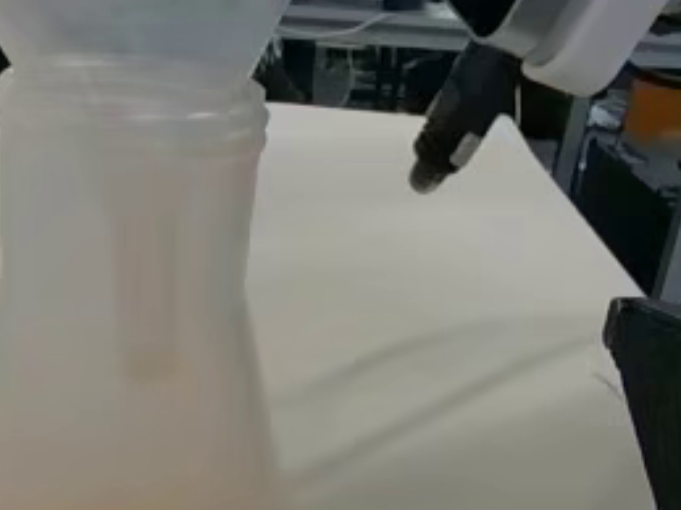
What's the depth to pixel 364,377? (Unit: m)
0.375
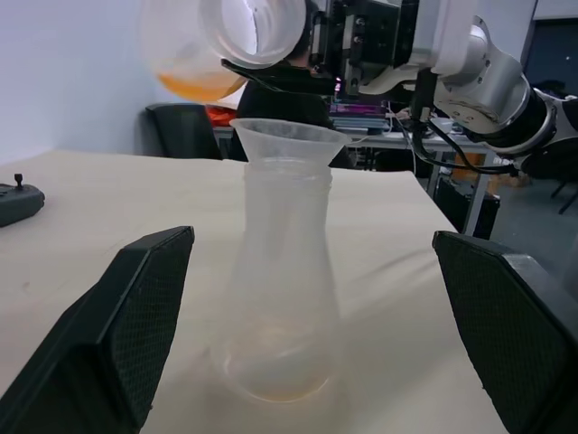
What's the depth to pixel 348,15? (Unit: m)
0.194
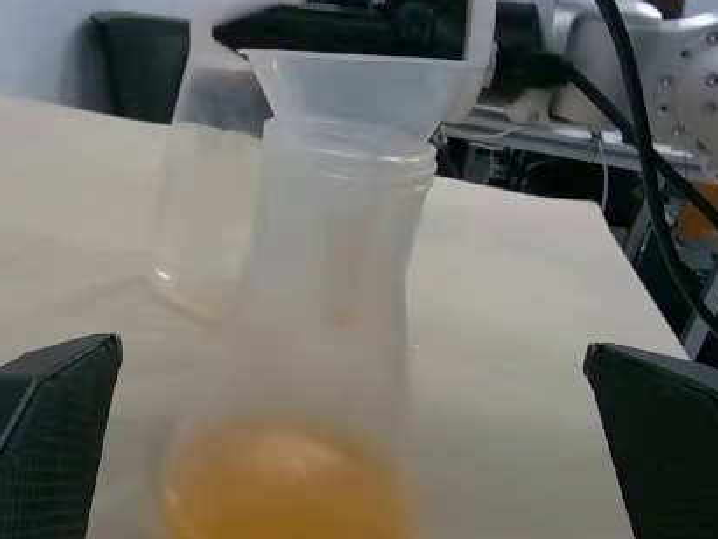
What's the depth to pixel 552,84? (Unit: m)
0.295
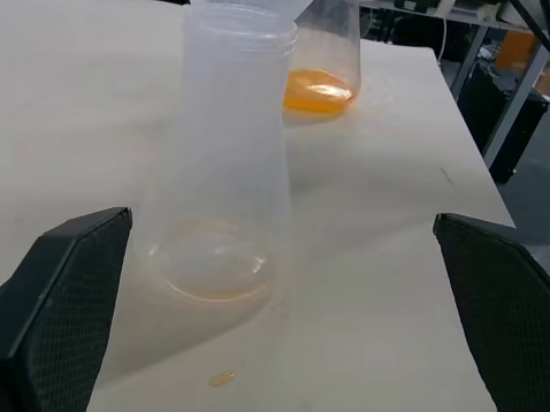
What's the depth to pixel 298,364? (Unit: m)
0.207
